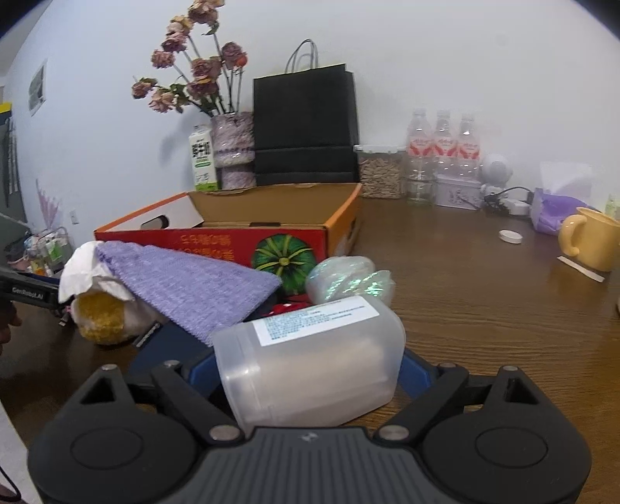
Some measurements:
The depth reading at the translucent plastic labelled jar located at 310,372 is 10.4 cm.
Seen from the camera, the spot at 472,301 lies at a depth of 24.8 cm.
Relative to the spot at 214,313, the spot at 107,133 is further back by 74.2 cm.
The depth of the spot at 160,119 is 83.6 cm.
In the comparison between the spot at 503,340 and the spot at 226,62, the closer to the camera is the spot at 503,340.
